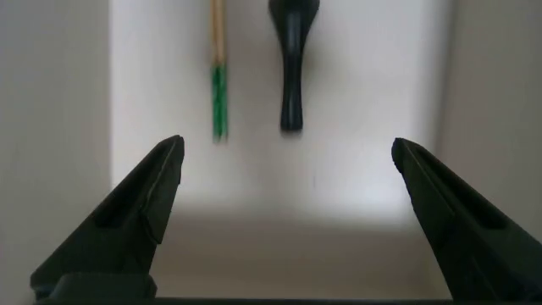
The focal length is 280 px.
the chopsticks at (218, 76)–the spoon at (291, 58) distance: 7.0 centimetres
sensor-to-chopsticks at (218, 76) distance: 25.9 centimetres
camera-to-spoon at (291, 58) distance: 24.1 centimetres
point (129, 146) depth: 27.0 centimetres
